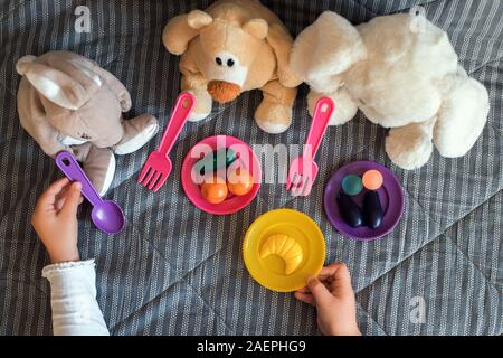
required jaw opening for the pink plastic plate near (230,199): 107 millimetres.
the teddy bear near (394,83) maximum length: 248 millimetres.
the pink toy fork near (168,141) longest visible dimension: 139 millimetres.
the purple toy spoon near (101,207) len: 131 millimetres.
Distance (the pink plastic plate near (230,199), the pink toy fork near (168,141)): 114 millimetres.
